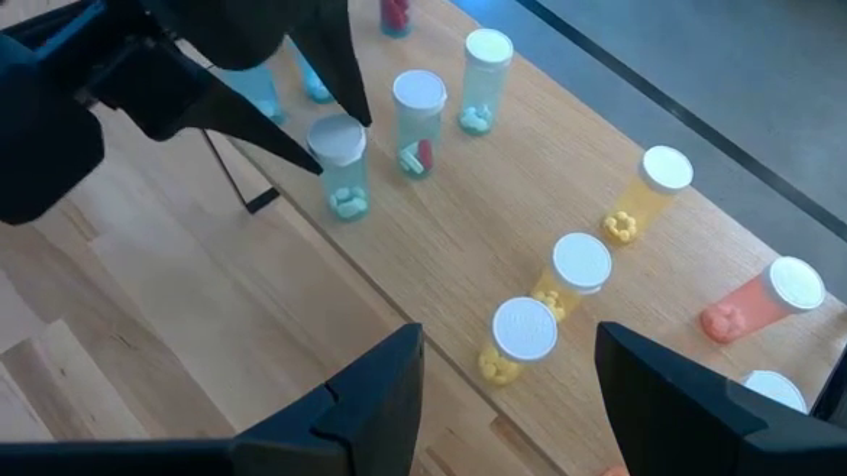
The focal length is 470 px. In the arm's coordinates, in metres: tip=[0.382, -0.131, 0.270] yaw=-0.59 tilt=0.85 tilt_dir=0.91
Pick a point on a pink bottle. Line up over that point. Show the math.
Pink bottle: pixel (784, 291)
Where the gripper would land: (452, 459)
Gap right in the picture ≈ 0.137 m
Gap up in the picture ≈ 0.053 m
Picture right, in the arm's axes = (cos(yaw), sin(yaw)) = (cos(-0.59), sin(-0.59)) = (0.831, -0.556)
Picture up, in the arm's axes = (-sin(yaw), cos(yaw)) = (0.556, 0.831)
Move = gap right · picture right + gap up · picture up = 0.137 · (0.831, -0.556) + 0.053 · (0.556, 0.831) = (0.143, -0.032) m
New position = tip + move = (0.382, -0.131) + (0.143, -0.032) = (0.525, -0.163) m
Distance to move = √(0.143² + (-0.032)²) = 0.147 m
Lined up to begin with (within 0.02 m)? 0.147 ≥ 0.02, so no
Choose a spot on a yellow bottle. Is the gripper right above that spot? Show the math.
Yellow bottle: pixel (663, 171)
Where the gripper would land: (452, 459)
Gap right in the picture ≈ 0.092 m
Gap up in the picture ≈ 0.116 m
Picture right, in the arm's axes = (cos(yaw), sin(yaw)) = (cos(-0.59), sin(-0.59)) = (0.831, -0.556)
Picture up, in the arm's axes = (-sin(yaw), cos(yaw)) = (0.556, 0.831)
Move = gap right · picture right + gap up · picture up = 0.092 · (0.831, -0.556) + 0.116 · (0.556, 0.831) = (0.141, 0.045) m
New position = tip + move = (0.382, -0.131) + (0.141, 0.045) = (0.523, -0.086) m
Distance to move = √(0.141² + 0.045²) = 0.148 m
Lined up (within 0.02 m)? 0.148 ≥ 0.02, so no
